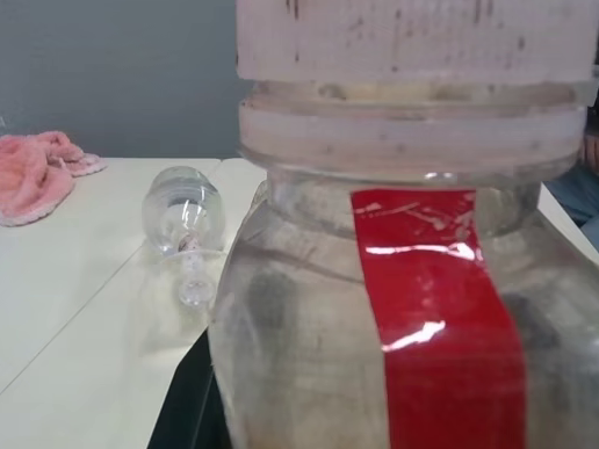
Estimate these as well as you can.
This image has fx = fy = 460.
(1) Please tell me the depth of pixel 85,166 as seen from the camera. [inches] Answer in JSON.
Solution: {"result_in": 27.4}
(2) Judge whether pixel 65,147 lies more than 60 inches away from the camera. Answer in JSON.
Solution: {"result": false}
(3) Please identify which of pixel 142,347 and pixel 179,404 is nearest the camera. Answer in JSON.
Solution: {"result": "pixel 179,404"}
(4) Work out how far pixel 117,389 is from the camera's viewpoint. [inches] Answer in JSON.
Solution: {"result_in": 11.5}
